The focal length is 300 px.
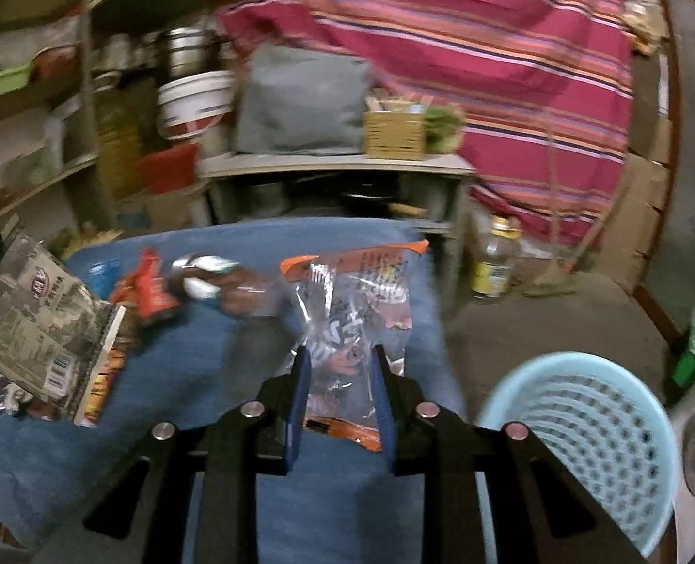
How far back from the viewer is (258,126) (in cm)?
87.7

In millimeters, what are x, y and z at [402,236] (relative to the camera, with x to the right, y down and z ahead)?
(90, -72, 473)

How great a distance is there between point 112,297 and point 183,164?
663 millimetres

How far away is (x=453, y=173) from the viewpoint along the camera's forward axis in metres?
0.709

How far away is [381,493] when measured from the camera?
16.2cm

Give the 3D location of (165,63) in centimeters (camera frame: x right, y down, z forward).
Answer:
(-64.9, -78.9, 70.5)

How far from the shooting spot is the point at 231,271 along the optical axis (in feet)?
1.024

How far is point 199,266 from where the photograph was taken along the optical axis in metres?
0.325

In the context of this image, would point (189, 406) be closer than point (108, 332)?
No

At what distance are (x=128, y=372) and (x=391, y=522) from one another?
0.291 meters

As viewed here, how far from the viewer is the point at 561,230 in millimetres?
1137

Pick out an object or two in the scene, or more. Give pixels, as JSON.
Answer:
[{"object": "light blue perforated basket", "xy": [594, 437]}, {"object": "clear orange-topped snack bag", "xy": [357, 307]}]

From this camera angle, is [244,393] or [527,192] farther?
[527,192]

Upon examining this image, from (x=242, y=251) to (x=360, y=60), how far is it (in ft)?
2.108

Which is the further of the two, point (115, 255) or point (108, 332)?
point (115, 255)

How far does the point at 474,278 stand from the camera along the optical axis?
1088 millimetres

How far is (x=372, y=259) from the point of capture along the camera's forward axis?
0.488 ft

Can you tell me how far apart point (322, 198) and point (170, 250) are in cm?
60.1
